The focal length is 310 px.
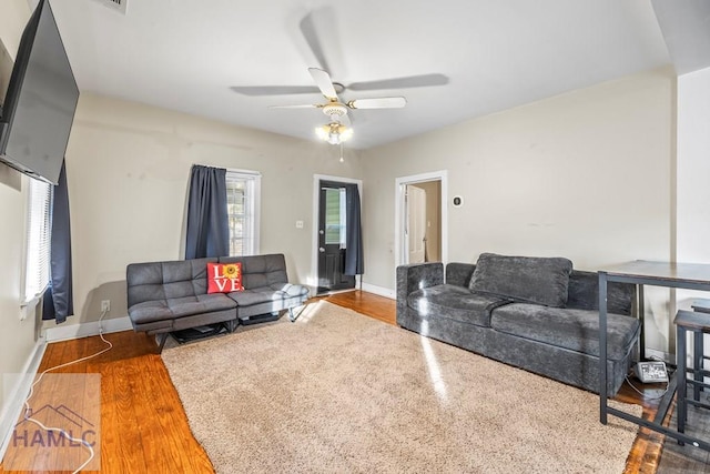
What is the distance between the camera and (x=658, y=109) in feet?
8.99

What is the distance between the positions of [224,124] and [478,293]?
4.00 m

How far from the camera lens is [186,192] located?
402cm

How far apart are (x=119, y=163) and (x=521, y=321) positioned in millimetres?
4577

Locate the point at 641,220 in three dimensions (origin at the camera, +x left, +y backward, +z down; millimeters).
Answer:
(-2654, -2836, -154)

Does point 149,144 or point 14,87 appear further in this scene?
point 149,144

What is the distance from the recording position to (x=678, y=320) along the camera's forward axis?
73.3 inches

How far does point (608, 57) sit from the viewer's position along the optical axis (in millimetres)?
2611

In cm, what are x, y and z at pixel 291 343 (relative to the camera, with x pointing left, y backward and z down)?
(66, -316, 110)

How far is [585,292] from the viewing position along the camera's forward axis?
2.91 metres

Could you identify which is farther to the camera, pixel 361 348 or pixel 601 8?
pixel 361 348

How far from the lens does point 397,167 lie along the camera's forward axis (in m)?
5.21

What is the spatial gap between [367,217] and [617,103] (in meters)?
3.78

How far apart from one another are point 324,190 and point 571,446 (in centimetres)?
458

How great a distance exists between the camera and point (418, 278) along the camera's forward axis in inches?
148

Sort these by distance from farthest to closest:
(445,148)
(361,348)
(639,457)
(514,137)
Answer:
(445,148), (514,137), (361,348), (639,457)

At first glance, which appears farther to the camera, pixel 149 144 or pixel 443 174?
pixel 443 174

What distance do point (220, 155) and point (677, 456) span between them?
5052mm

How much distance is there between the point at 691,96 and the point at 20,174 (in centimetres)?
514

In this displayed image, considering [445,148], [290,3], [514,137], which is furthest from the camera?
[445,148]

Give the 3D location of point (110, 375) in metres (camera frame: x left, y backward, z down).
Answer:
(1.98, -2.49, 1.13)

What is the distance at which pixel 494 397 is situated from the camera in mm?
2191

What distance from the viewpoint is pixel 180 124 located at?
396 cm
